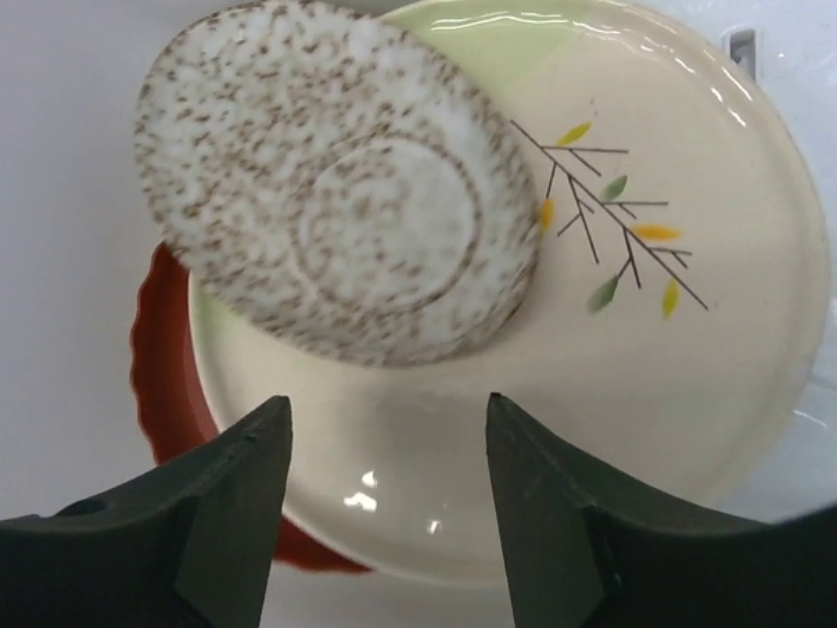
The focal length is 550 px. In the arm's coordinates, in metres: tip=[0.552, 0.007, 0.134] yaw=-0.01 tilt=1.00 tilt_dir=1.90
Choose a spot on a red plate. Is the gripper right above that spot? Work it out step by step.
Red plate: at (176, 422)
Spot straight below the gripper: (442, 400)
Gap right in the picture ≈ -0.109 m
Gap up in the picture ≈ -0.011 m
Picture right, in the arm's axes = (cos(yaw), sin(yaw)) = (cos(-0.01), sin(-0.01)) = (1.000, -0.010)
Picture up, in the arm's axes = (-sin(yaw), cos(yaw)) = (0.010, 1.000)
Move = gap right * picture right + gap up * picture up = -0.109 * (1.000, -0.010) + (-0.011) * (0.010, 1.000) = (-0.109, -0.010) m
New position = tip + move = (0.552, 0.007) + (-0.109, -0.010) = (0.443, -0.003) m
Length of the move = sqrt((-0.109)^2 + (-0.010)^2) = 0.109 m
Lined up (within 0.02 m)? 0.109 >= 0.02, so no
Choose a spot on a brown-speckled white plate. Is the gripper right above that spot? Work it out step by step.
Brown-speckled white plate: at (385, 271)
Spot straight below the gripper: (442, 400)
Gap right in the picture ≈ -0.019 m
Gap up in the picture ≈ 0.045 m
Picture right, in the arm's axes = (cos(yaw), sin(yaw)) = (cos(-0.01), sin(-0.01)) = (1.000, -0.010)
Picture up, in the arm's axes = (-sin(yaw), cos(yaw)) = (0.010, 1.000)
Move = gap right * picture right + gap up * picture up = -0.019 * (1.000, -0.010) + 0.045 * (0.010, 1.000) = (-0.019, 0.045) m
New position = tip + move = (0.552, 0.007) + (-0.019, 0.045) = (0.533, 0.052) m
Length of the move = sqrt((-0.019)^2 + 0.045^2) = 0.049 m
Lined up (within 0.02 m)? 0.049 >= 0.02, so no
